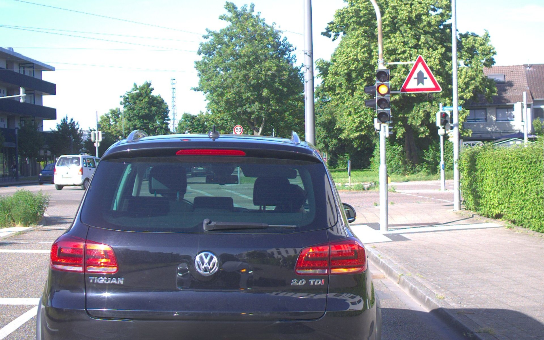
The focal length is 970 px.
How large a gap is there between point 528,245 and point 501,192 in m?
4.96

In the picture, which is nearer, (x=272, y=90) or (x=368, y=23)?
(x=368, y=23)

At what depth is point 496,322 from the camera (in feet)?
27.8

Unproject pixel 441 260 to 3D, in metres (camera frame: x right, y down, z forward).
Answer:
(2.40, 1.30, 13.56)

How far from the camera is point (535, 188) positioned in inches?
694

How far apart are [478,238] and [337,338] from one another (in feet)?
41.8

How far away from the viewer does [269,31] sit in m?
65.9

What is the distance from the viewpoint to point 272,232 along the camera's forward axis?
15.6ft

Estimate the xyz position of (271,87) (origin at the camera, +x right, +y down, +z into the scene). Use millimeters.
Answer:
(124, -5503, 68414)

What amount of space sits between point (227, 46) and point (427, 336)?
61.1m

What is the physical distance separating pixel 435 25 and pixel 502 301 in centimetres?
4102

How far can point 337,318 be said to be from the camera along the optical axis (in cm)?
486

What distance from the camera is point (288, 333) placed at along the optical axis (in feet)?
15.2

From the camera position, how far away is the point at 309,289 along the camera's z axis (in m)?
4.72

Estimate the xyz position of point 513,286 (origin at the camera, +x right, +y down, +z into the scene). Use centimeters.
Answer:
(270, 132, 1079)

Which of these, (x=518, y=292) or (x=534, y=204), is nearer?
(x=518, y=292)

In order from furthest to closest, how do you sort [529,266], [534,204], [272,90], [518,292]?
1. [272,90]
2. [534,204]
3. [529,266]
4. [518,292]

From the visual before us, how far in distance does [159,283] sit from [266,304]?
1.76 feet

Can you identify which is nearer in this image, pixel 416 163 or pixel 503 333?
pixel 503 333

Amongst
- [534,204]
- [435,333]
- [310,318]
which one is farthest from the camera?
[534,204]

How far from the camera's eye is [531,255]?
13.9 meters

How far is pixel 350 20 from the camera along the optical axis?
52.1m

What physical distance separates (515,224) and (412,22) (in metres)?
32.3
